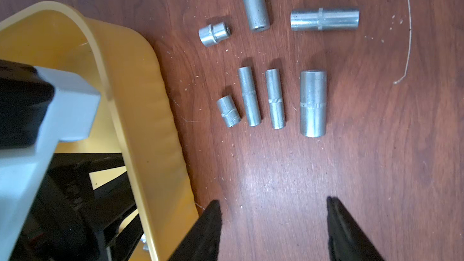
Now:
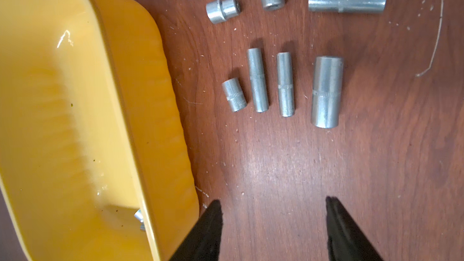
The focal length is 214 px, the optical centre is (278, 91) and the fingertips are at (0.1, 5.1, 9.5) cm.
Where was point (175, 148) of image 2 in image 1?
[174, 165]
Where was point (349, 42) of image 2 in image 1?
[331, 56]
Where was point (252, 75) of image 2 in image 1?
[244, 92]
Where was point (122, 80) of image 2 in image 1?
[123, 104]
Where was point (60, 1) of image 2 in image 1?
[64, 35]
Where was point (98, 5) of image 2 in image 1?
[99, 35]
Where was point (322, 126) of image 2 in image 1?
[312, 135]
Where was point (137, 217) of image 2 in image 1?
[141, 240]
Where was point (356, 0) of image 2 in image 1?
[332, 19]
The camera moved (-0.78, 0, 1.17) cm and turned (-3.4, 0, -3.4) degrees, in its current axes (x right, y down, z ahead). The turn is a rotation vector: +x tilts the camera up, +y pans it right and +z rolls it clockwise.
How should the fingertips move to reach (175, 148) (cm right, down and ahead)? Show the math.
In image 1: (174, 165)
Lens distortion: small
With the camera's turn undone = (174, 165) rotated by (3.4, 0, 3.4) degrees = (172, 145)
Shift in x = 172 - 175 = -3 px, too small to triangulate
Depth ~ 18.6 cm
Right of the camera ~ -8.9 cm
Down from the camera ~ 4.6 cm
Offset = (right, down, depth) - fingertips = (-8.9, 4.6, 18.6) - (0.1, 5.1, 9.5) = (-9.0, -0.5, 9.1) cm
Between the fingers? no
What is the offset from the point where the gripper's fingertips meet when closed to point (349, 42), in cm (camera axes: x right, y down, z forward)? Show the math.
In image 1: (331, 56)
Lens distortion: small
With the camera's turn undone = (331, 56) rotated by (3.4, 0, 3.4) degrees = (334, 46)
Shift in x = 334 - 349 = -15 px
Pixels from centre = 334 - 278 = 56 px
Depth = (focal length * move right - pixels from centre * move ahead) / shift = (214 * (-0.78) - 56 * 1.17) / (-15) = (-166.92 - 65.52) / (-15) = -232.44 / (-15) = 15.5 cm
Right of the camera ~ 5.2 cm
Down from the camera ~ -3.3 cm
Offset = (right, down, depth) - fingertips = (5.2, -3.3, 15.5) - (0.1, 5.1, 9.5) = (5.1, -8.4, 6.0) cm
Between the fingers? no
